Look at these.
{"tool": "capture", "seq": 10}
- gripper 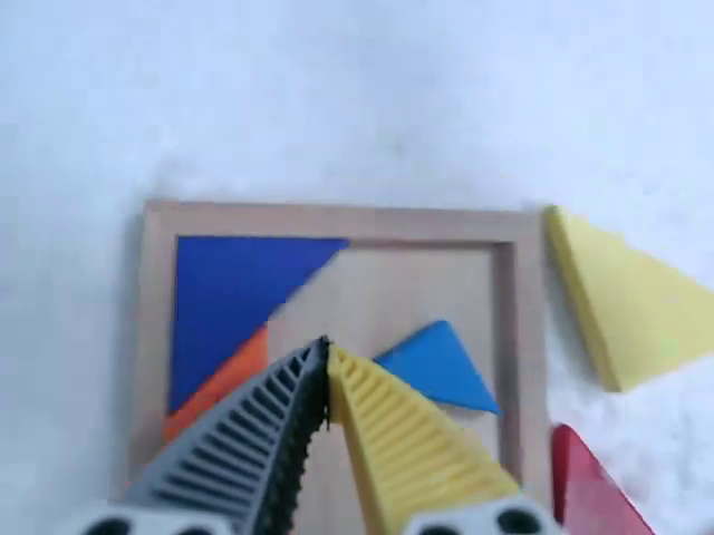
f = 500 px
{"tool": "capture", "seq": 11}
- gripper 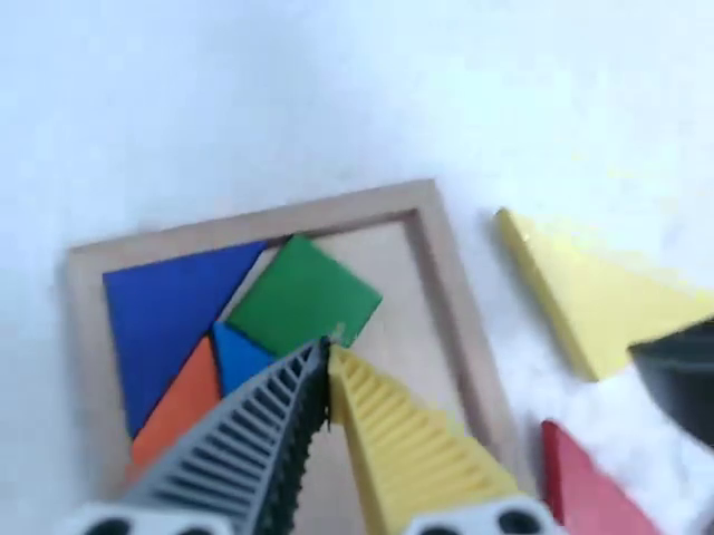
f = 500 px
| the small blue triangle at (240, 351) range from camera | 15.1 cm. |
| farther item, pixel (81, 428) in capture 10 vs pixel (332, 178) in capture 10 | Pixel (332, 178) in capture 10. |
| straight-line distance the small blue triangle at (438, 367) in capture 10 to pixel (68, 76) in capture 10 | 13.8 cm. |
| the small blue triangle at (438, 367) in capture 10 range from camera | 15.1 cm. |
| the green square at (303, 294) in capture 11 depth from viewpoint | 15.9 cm. |
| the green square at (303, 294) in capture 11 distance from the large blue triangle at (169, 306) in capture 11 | 4.0 cm. |
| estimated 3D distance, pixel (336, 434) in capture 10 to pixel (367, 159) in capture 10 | 8.7 cm. |
